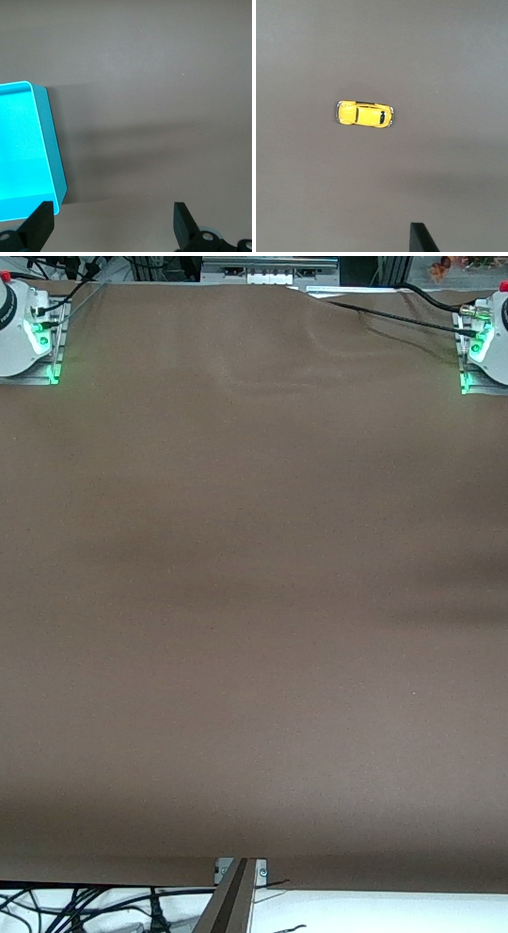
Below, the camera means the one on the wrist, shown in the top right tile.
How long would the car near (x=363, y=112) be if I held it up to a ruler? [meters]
0.111 m.
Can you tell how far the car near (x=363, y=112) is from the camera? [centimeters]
52.2 cm.
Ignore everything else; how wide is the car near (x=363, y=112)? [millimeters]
44 mm.
